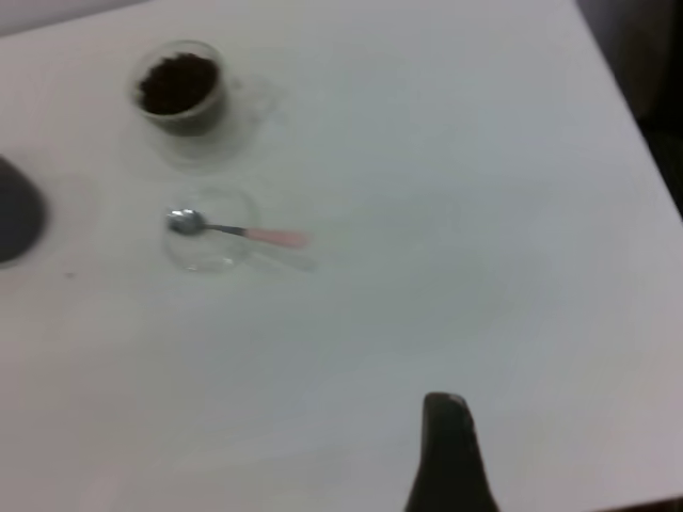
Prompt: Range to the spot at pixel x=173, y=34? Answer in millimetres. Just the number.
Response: 676

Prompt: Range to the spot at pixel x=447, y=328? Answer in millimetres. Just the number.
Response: 501

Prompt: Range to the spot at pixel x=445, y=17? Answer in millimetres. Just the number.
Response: 635

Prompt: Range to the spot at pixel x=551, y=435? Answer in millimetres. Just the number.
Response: 457

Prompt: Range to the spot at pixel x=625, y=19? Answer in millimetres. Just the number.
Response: 883

